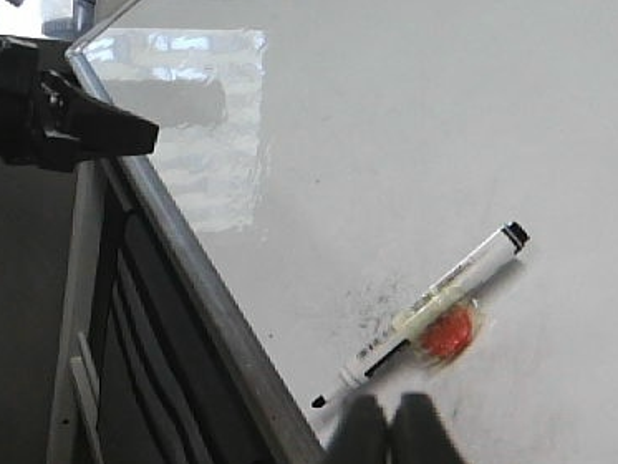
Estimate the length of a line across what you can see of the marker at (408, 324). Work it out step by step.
Real span ≈ 14.2 cm
Opposite edges: (314, 404), (522, 230)
Span in pixels = √((522 − 314)² + (404 − 230)²) = 271 px
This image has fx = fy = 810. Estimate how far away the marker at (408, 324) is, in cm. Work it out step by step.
Depth = focal length × real span / span in pixels = 810 × 14.2 / 271 = 42.4 cm
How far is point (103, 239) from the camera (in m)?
1.058
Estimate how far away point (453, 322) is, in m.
0.416
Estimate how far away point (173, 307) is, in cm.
72.0
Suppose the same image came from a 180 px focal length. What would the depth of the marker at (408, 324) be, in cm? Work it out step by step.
Depth = focal length × real span / span in pixels = 180 × 14.2 / 271 = 9.4 cm
